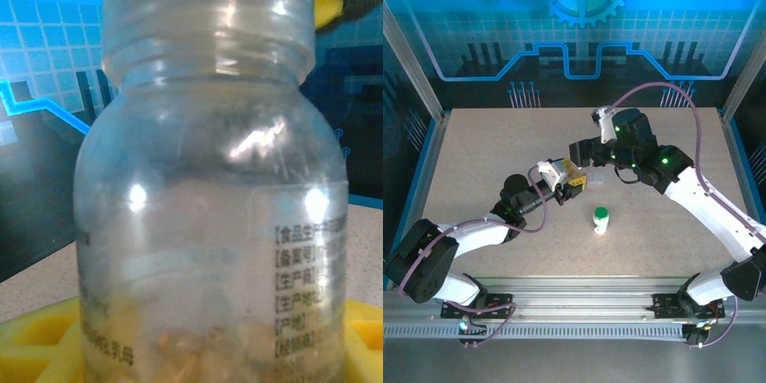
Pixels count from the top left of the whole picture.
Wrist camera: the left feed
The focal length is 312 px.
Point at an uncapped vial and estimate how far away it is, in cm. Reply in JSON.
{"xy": [210, 206], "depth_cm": 4.7}
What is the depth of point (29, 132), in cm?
49.5
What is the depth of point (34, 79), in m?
0.49
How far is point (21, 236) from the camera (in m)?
0.51
